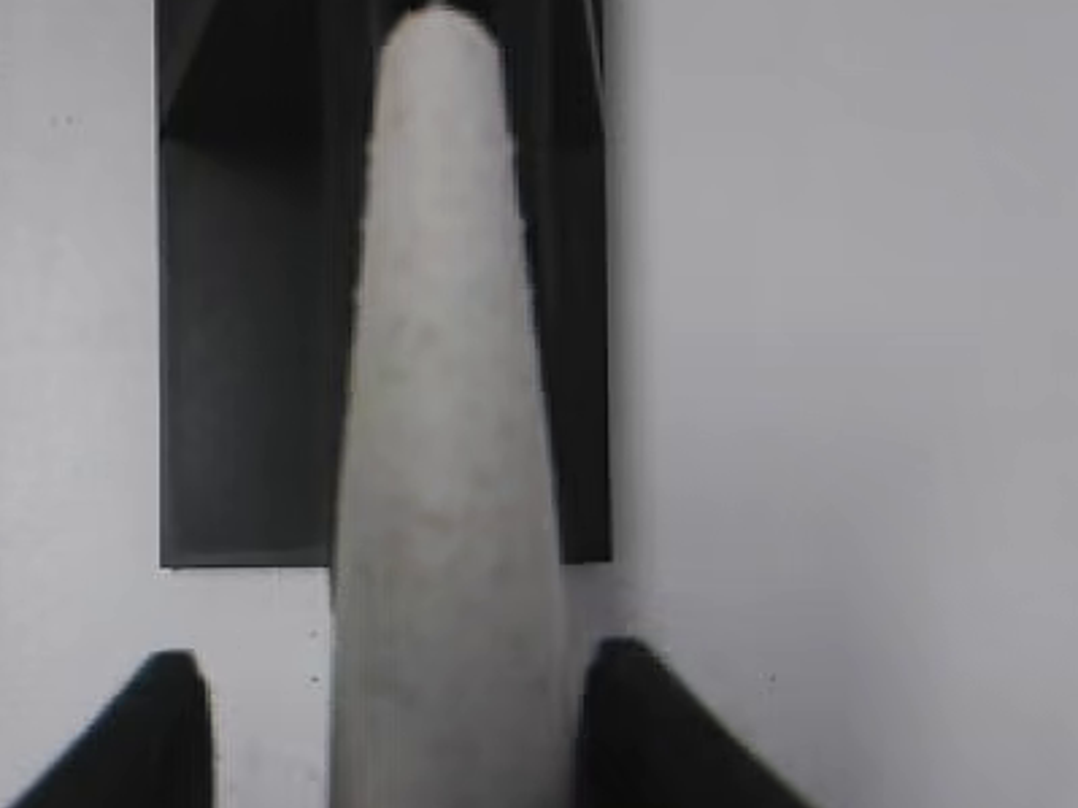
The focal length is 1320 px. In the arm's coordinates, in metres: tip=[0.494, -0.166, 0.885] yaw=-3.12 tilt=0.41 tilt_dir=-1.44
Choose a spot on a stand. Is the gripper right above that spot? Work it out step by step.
Stand: pixel (249, 276)
Going straight down, the gripper lands at: (403, 749)
Gap right in the image ≈ -0.030 m
Gap up in the image ≈ 0.057 m
Image right, in the arm's axes = (cos(yaw), sin(yaw)) = (cos(-3.12), sin(-3.12)) = (-1.000, -0.022)
Image up, in the arm's axes = (-sin(yaw), cos(yaw)) = (0.022, -1.000)
Move = gap right * image right + gap up * image up = -0.030 * (-1.000, -0.022) + 0.057 * (0.022, -1.000) = (0.031, -0.056) m
New position = tip + move = (0.494, -0.166) + (0.031, -0.056) = (0.525, -0.222) m
Length of the move = sqrt(0.031^2 + (-0.056)^2) = 0.064 m
Lined up (within 0.02 m)? 0.064 >= 0.02, so no
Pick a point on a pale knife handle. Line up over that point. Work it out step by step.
Pale knife handle: pixel (452, 414)
Going straight down, the gripper lands at: (403, 749)
Gap right in the image ≈ 0.004 m
Gap up in the image ≈ 0.030 m
Image right, in the arm's axes = (cos(yaw), sin(yaw)) = (cos(-3.12), sin(-3.12)) = (-1.000, -0.022)
Image up, in the arm's axes = (-sin(yaw), cos(yaw)) = (0.022, -1.000)
Move = gap right * image right + gap up * image up = 0.004 * (-1.000, -0.022) + 0.030 * (0.022, -1.000) = (-0.003, -0.030) m
New position = tip + move = (0.494, -0.166) + (-0.003, -0.030) = (0.491, -0.196) m
Length of the move = sqrt((-0.003)^2 + (-0.030)^2) = 0.030 m
Lined up before the move (within 0.02 m)? 0.030 >= 0.02, so no
